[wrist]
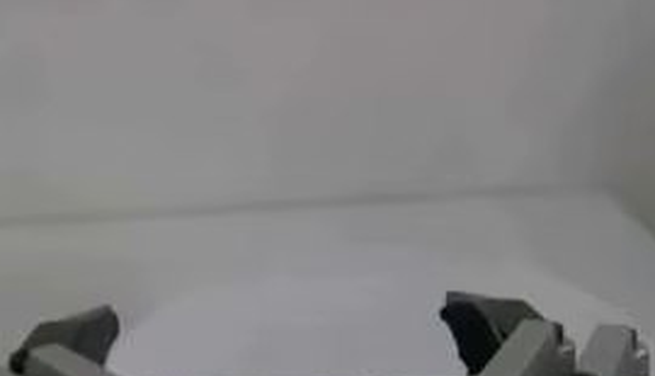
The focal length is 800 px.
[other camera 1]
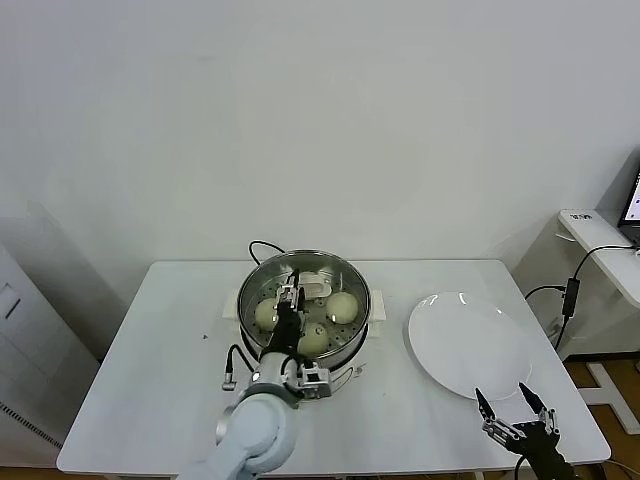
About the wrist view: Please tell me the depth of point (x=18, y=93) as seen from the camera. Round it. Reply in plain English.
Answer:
From where the picture was taken, point (x=18, y=93) is about 72 cm away.
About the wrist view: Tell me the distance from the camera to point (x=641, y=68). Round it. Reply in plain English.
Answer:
Relative to the camera, point (x=641, y=68) sits at a depth of 77 cm.
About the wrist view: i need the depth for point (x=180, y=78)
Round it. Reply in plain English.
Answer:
The photo places point (x=180, y=78) at a depth of 73 cm.
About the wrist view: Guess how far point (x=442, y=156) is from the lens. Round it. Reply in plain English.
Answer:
Along the camera's viewing axis, point (x=442, y=156) is 79 cm out.
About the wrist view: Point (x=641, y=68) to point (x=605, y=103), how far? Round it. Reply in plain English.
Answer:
Going straight from point (x=641, y=68) to point (x=605, y=103) covers 4 cm.
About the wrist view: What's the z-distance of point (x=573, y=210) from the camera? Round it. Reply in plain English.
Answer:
The range from the camera to point (x=573, y=210) is 76 cm.
